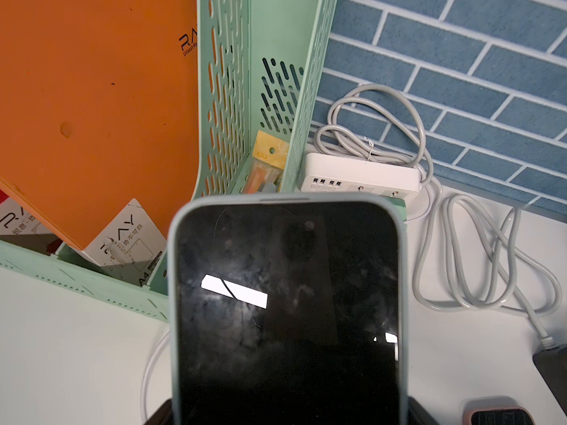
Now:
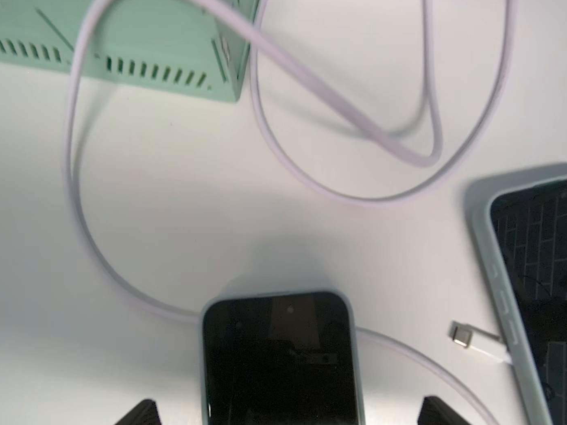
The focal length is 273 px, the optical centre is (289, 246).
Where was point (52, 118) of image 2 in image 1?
[139, 347]
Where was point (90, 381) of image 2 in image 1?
out of view
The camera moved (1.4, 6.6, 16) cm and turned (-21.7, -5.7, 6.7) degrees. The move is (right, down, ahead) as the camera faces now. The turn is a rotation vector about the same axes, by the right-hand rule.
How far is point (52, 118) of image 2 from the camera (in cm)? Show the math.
Match in image 1: (139, 347)
Lens distortion: small, but non-square pixels can throw off triangulation
Estimated depth: about 15.2 cm
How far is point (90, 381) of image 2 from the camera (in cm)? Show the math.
Match in image 1: out of view, so can't triangulate
Estimated depth: about 13.6 cm
